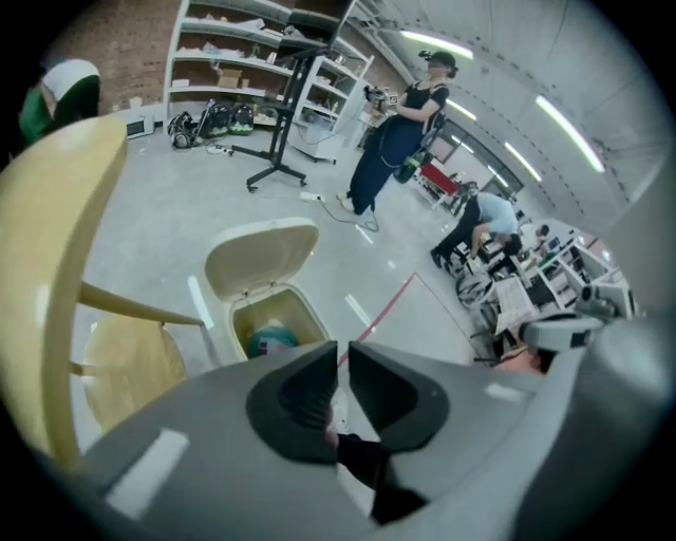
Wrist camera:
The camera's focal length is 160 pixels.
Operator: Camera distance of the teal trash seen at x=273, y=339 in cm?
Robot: 55 centimeters.
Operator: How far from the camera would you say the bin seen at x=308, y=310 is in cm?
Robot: 39 centimeters.
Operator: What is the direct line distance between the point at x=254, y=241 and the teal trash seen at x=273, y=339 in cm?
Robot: 51 centimeters.
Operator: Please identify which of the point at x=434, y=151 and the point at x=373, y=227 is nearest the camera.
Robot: The point at x=373, y=227.
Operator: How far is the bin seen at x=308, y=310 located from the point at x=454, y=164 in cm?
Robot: 697 centimeters.
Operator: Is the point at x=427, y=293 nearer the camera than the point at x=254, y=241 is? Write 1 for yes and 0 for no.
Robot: 0
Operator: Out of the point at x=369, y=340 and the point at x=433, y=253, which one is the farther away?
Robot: The point at x=433, y=253.
